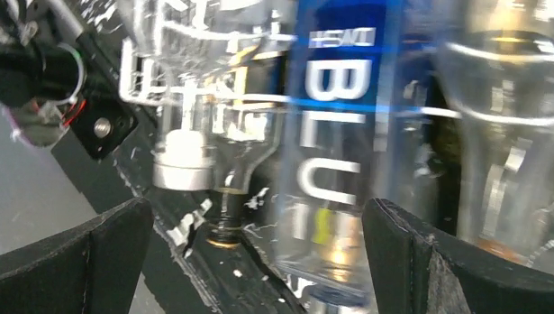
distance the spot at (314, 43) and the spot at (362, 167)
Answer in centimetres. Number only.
6.7
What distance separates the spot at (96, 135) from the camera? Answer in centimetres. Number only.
43.3
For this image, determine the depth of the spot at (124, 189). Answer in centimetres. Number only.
42.5
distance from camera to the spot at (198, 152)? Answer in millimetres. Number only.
230
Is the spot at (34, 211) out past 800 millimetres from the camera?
No
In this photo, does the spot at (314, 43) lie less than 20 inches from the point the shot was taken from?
Yes
